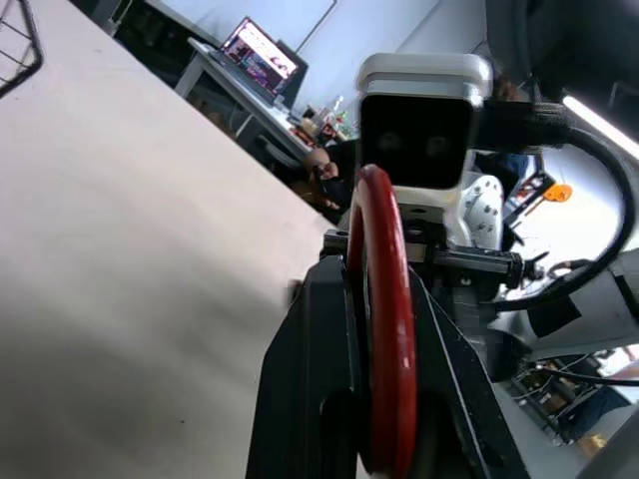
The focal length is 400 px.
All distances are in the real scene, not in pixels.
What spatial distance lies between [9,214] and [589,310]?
37.1 centimetres

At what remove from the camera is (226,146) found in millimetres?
556

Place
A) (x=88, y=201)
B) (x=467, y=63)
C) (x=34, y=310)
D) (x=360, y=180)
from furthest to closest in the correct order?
1. (x=88, y=201)
2. (x=34, y=310)
3. (x=467, y=63)
4. (x=360, y=180)

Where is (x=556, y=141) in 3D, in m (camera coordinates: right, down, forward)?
(0.085, -0.036, 0.143)

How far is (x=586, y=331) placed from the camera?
284 mm

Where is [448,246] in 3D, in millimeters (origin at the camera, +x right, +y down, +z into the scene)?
(55, 3, 170)

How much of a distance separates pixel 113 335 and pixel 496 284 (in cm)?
17.8

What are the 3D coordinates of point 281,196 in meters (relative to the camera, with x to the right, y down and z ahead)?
(-0.057, -0.061, 0.550)

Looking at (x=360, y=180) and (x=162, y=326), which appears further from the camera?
(x=162, y=326)

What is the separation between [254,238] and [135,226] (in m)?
0.129

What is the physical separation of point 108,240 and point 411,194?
0.182m

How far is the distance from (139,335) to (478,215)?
204 millimetres

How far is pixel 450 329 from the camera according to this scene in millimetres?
72

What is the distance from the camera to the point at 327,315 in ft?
0.230

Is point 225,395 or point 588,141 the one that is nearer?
point 588,141

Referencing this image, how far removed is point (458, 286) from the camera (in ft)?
0.555

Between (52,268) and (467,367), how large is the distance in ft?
0.660

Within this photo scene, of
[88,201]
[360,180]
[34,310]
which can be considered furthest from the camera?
[88,201]

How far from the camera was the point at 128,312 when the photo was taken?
0.667 feet

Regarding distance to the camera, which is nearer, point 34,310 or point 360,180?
point 360,180

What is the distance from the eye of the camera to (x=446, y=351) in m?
0.066

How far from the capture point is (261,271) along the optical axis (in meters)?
0.337

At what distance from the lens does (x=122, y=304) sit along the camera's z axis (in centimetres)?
20.5
